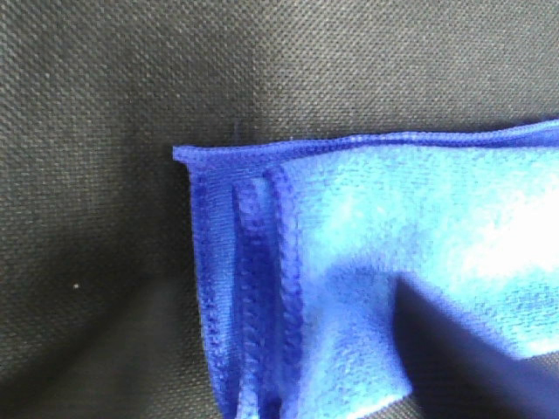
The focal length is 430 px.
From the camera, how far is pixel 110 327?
0.097 meters

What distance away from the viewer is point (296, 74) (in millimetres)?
142

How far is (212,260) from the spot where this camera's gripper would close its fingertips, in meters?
0.026

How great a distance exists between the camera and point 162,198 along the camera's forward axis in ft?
0.439

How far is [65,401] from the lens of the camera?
76 millimetres

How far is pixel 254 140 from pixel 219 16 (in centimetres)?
4.0

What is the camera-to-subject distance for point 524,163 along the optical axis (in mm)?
140

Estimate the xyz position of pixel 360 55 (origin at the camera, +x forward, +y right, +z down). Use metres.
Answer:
(0.148, 0.028, -0.046)

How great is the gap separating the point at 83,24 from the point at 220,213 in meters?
0.066

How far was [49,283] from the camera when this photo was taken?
0.123 metres

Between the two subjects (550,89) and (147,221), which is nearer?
(147,221)

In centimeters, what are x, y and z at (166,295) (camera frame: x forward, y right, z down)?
(13.6, -3.5, 3.3)

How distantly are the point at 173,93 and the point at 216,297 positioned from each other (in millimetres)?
64

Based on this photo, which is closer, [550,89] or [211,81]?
[211,81]

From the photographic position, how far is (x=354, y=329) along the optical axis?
118 millimetres

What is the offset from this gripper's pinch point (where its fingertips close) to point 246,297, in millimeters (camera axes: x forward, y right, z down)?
(13, -10, 1)

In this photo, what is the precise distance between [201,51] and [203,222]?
0.052m

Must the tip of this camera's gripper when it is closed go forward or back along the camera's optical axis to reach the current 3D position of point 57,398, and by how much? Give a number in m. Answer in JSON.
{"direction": "back", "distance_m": 0.048}

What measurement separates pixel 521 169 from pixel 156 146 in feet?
0.378

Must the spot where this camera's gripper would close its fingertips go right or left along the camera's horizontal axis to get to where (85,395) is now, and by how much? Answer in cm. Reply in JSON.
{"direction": "left", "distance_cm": 3.7}

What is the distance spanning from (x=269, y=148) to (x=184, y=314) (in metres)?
0.059

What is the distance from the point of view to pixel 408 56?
153 mm

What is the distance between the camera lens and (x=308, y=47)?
0.469 feet

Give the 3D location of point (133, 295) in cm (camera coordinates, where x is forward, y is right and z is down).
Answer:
(10.7, -3.6, 2.6)
